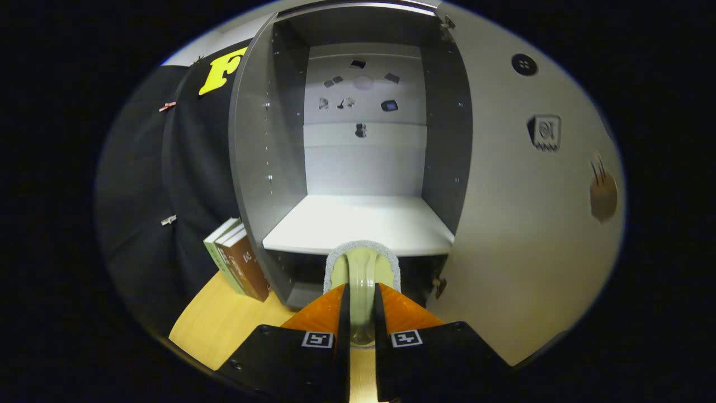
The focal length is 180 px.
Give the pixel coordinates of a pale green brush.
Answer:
[363, 274]

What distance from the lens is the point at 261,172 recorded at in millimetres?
287

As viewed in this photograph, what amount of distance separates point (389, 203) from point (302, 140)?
0.32 meters

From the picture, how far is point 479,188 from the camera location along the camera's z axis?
0.21 m

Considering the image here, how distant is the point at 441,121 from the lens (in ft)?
1.12

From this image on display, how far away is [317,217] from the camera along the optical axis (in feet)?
1.29

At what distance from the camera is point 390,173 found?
515 millimetres

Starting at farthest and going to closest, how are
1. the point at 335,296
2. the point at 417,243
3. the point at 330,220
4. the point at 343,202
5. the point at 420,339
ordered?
the point at 343,202, the point at 330,220, the point at 417,243, the point at 335,296, the point at 420,339

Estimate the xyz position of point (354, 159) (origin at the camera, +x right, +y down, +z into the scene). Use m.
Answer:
(-0.023, -0.160, 0.498)

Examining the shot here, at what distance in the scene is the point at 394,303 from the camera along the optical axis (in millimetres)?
110

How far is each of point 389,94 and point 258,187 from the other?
17.13 inches

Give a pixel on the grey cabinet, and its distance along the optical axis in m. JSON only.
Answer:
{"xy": [268, 168], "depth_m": 0.310}

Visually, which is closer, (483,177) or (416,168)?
(483,177)

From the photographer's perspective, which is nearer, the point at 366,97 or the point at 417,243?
the point at 417,243

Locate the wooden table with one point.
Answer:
(224, 330)

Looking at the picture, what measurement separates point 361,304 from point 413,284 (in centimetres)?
34.6

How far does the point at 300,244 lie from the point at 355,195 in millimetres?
292

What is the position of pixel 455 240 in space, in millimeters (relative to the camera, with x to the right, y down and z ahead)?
(155, 60, 274)

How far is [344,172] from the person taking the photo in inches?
20.32

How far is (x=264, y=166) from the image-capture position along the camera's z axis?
0.29 metres
